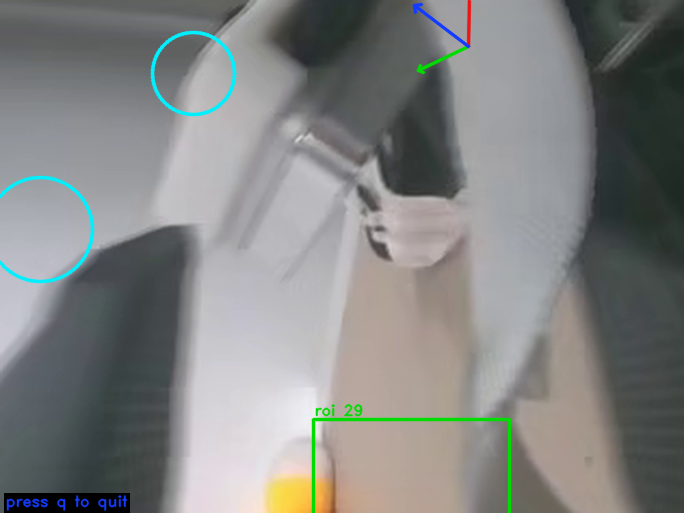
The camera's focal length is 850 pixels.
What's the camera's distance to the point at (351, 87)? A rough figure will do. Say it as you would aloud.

one hundred fifty-five millimetres

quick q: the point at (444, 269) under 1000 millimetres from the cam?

yes

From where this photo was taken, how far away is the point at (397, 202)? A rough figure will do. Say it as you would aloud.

four hundred seventy-two millimetres

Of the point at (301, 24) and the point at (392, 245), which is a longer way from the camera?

the point at (392, 245)

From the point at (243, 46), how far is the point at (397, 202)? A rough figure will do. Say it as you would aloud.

three hundred twenty-four millimetres

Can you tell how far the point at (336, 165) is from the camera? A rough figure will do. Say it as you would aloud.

one hundred fifty-eight millimetres

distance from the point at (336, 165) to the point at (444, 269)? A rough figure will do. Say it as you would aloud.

four hundred eighteen millimetres

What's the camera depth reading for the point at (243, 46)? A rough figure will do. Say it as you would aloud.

one hundred fifty-two millimetres

